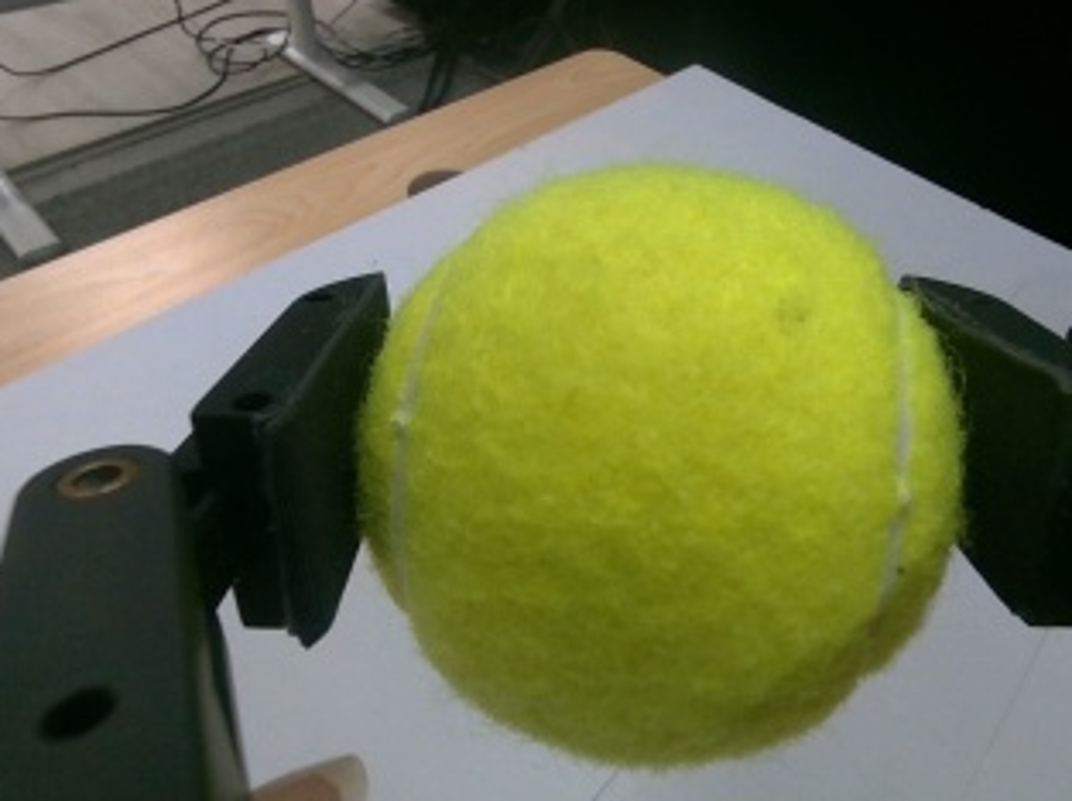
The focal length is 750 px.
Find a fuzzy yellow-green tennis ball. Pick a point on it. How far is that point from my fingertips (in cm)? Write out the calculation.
Where the fingertips would meet: at (624, 358), depth ≈ 10.8 cm
Fuzzy yellow-green tennis ball: at (659, 429), depth ≈ 7.1 cm
Forward = object depth − fingertip depth = 7.1 − 10.8 = -3.7 cm
Right of the fingertips ≈ 0.2 cm
Down from the fingertips ≈ 0.8 cm
Straight-line distance = √(forward² + right² + down²) = √((-3.7)² + 0.2² + 0.8²) = 3.8 cm
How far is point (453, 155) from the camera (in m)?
0.523
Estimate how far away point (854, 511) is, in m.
0.074
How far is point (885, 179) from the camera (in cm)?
51.7
